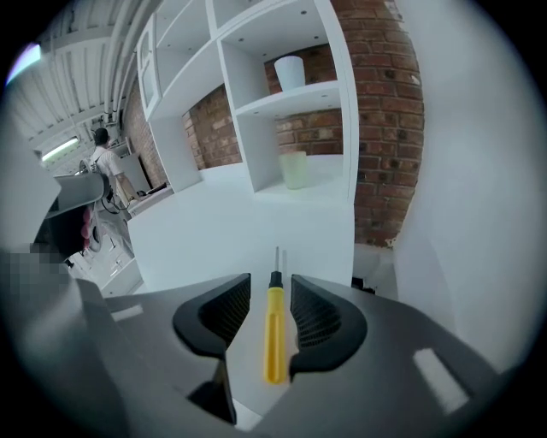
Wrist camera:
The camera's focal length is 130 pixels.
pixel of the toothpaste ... No toothpaste in this image.
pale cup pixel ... 295,169
